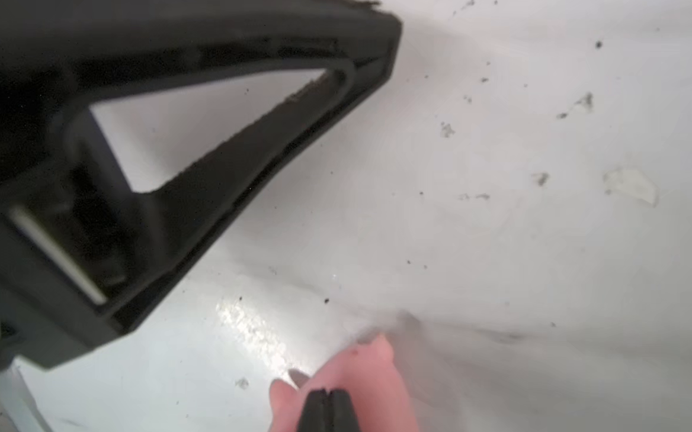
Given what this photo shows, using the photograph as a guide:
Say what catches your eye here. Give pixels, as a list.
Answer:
- rounded pink pig [385, 414]

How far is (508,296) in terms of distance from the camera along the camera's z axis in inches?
4.62

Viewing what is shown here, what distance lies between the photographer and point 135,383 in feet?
0.46

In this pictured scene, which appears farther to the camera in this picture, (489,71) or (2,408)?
(2,408)

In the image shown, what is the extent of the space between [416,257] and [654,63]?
85 millimetres

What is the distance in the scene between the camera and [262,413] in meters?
0.13

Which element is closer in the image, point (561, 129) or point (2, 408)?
point (561, 129)

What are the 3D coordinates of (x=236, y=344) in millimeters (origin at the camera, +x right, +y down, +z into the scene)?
(-37, 40, 134)

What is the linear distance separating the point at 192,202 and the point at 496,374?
0.302 ft

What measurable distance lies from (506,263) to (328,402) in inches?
2.48

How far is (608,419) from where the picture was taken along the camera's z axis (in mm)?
110

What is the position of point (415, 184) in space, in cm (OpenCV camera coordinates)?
(2.1, -1.0, 12.6)

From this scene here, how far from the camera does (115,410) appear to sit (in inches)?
5.59

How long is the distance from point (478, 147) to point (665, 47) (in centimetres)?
5.7

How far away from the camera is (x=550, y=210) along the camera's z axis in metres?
0.12

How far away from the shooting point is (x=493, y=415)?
0.12 metres

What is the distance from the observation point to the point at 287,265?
13.3 centimetres
